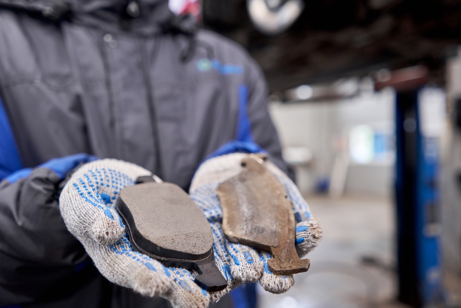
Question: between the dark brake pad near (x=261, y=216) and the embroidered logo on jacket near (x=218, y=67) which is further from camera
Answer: The embroidered logo on jacket is the farther one.

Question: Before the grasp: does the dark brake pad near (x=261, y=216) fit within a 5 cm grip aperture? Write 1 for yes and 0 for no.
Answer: 0

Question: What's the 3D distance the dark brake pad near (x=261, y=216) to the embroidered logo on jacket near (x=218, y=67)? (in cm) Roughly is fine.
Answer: Straight line: 34 cm.

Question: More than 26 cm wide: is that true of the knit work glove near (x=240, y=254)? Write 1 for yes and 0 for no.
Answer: 0

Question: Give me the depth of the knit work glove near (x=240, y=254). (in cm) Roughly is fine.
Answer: 32 cm.

